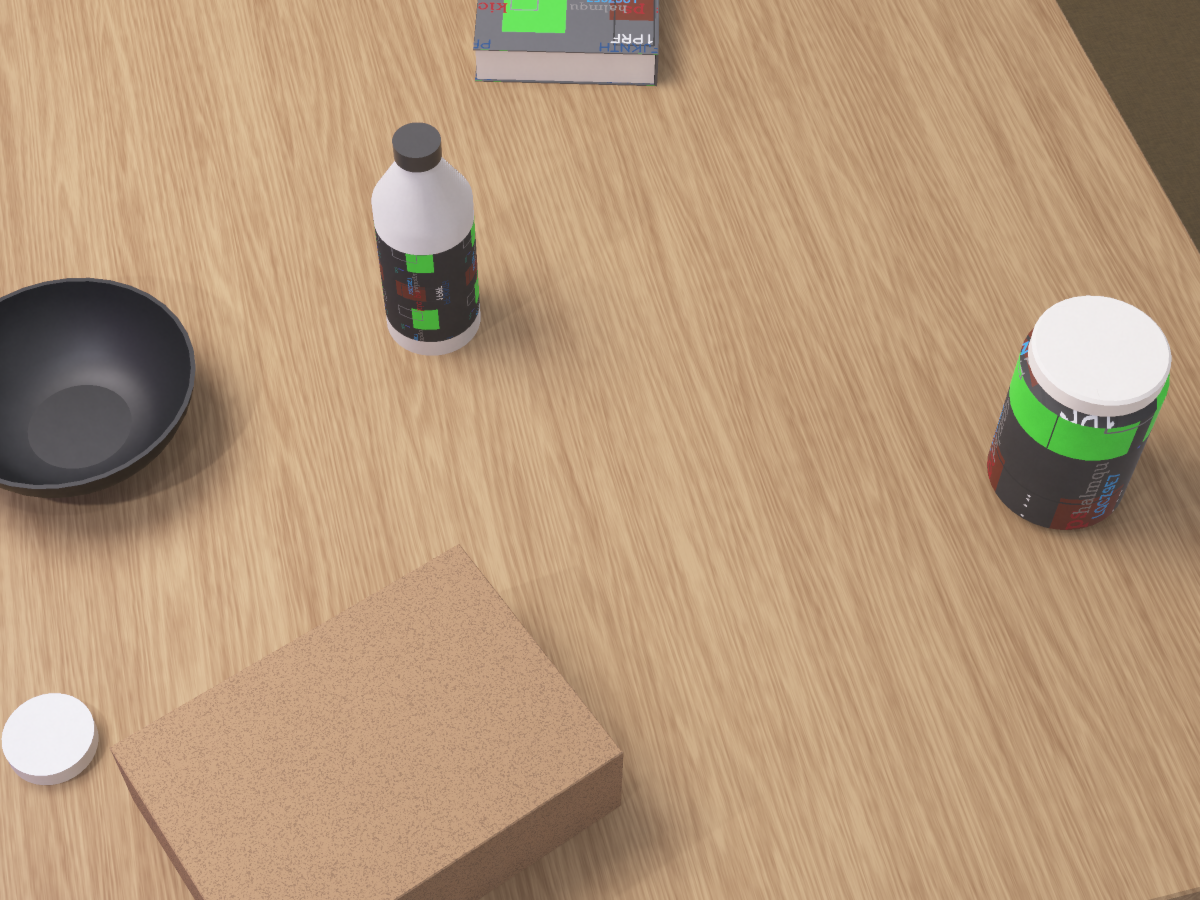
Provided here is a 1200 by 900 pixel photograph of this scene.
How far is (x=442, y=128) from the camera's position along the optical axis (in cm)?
142.2

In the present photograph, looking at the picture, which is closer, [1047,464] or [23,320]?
[1047,464]

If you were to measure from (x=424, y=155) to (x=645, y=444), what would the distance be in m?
0.24

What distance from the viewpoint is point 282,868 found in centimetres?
101.7

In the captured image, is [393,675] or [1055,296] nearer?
[393,675]

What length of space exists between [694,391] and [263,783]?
411mm

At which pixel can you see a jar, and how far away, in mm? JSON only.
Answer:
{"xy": [1079, 412], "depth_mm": 1129}

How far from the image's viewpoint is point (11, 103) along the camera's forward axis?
1432 millimetres

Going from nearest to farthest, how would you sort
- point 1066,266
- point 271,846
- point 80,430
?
point 271,846, point 80,430, point 1066,266

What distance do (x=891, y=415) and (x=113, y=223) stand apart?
1.855 feet

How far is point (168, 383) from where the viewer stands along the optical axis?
1261 millimetres

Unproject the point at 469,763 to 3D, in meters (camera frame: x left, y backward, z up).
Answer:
(0.072, -1.052, -0.172)

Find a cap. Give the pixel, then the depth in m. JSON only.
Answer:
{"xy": [50, 739], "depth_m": 1.122}

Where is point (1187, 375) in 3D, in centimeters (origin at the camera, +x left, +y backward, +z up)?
(-39.8, -129.9, 5.0)

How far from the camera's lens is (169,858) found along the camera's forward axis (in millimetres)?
1092

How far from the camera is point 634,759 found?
113.3 centimetres

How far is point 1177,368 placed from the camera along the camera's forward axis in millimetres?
1303

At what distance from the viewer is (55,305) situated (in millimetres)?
1272

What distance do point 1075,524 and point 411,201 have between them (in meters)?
0.47
